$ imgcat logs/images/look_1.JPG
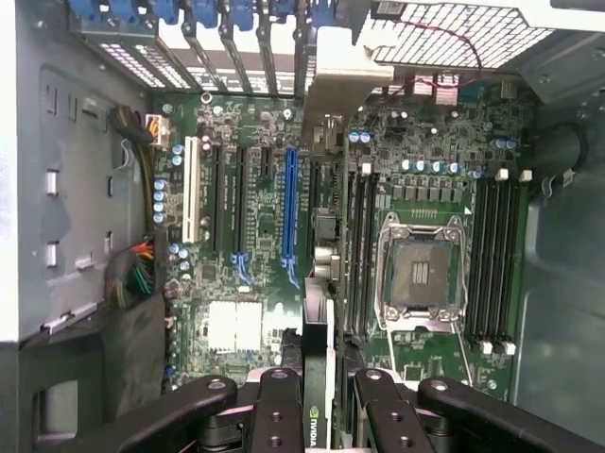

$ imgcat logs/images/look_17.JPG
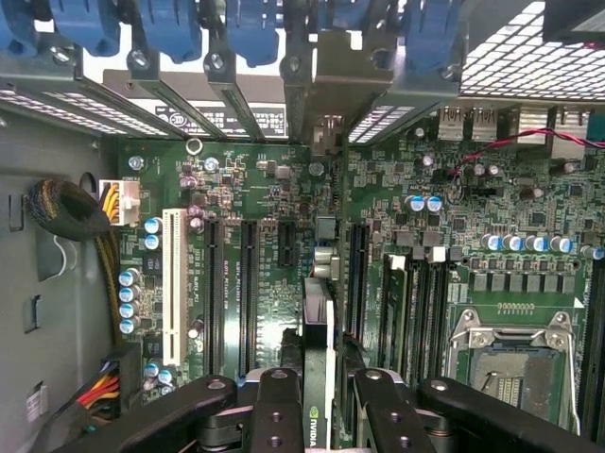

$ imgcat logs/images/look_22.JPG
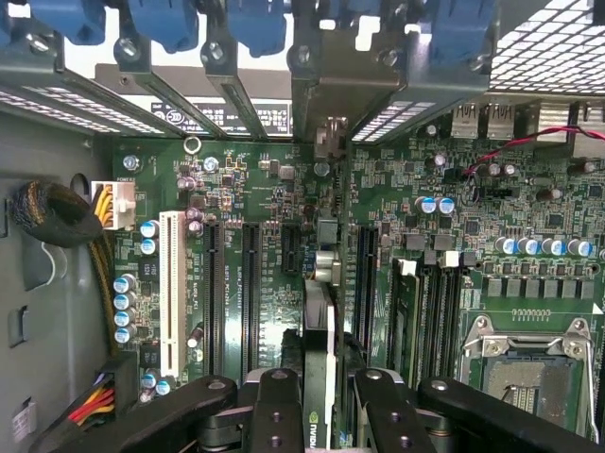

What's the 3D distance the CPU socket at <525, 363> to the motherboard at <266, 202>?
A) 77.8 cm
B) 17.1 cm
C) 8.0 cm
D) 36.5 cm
B

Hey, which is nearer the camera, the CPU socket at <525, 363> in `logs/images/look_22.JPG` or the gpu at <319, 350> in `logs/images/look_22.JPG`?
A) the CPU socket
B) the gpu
B

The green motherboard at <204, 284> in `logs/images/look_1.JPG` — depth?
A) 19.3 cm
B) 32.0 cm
B

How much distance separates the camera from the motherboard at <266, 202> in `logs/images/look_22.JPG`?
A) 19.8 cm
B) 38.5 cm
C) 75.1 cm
A

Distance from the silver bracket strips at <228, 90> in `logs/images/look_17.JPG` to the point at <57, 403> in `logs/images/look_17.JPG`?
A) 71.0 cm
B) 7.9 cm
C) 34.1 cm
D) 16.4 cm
D

